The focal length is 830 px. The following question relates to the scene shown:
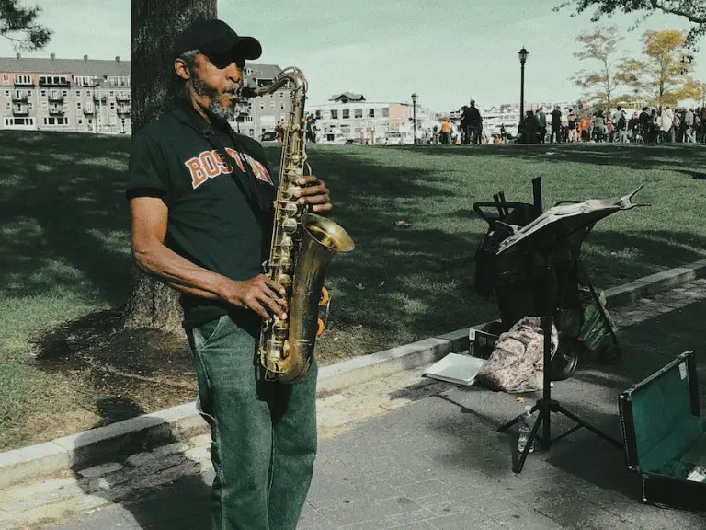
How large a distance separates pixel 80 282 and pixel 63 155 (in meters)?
8.52

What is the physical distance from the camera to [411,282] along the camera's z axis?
9068mm

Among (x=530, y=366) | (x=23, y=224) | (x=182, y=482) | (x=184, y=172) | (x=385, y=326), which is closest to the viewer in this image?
(x=184, y=172)

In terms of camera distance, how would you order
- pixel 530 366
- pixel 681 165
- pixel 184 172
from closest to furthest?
pixel 184 172, pixel 530 366, pixel 681 165

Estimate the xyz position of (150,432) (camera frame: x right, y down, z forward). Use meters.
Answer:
(-1.24, 1.03, 5.16)

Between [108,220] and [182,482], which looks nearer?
[182,482]

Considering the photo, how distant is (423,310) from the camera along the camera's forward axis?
7.96 metres

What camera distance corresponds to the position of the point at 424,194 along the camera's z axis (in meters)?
15.3

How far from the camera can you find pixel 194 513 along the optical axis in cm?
426

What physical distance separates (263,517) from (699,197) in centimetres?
1420

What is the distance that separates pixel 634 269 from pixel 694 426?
17.0ft

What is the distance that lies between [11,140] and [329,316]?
45.5 ft

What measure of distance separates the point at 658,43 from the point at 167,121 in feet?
236

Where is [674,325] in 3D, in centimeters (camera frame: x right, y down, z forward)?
(304, 57, 779)

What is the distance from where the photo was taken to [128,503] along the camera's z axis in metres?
4.40

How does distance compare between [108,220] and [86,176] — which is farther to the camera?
[86,176]

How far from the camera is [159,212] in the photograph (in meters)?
2.93

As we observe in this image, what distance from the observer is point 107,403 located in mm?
5573

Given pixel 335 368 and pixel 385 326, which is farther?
pixel 385 326

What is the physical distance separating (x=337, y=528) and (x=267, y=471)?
0.99 meters

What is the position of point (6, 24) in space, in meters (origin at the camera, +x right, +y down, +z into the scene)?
(-8.11, -5.64, 19.88)

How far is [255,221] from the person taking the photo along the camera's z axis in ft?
10.1

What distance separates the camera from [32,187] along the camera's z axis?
45.6 ft
